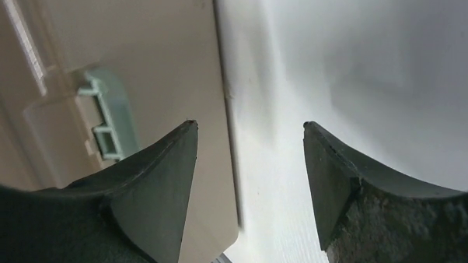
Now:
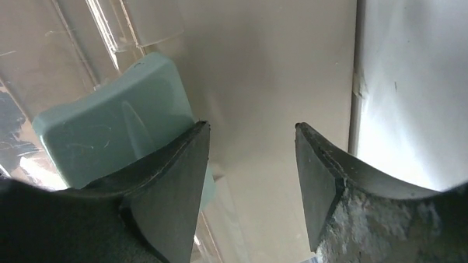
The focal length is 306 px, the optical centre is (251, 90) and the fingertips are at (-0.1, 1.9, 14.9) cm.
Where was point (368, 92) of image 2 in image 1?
[235, 93]
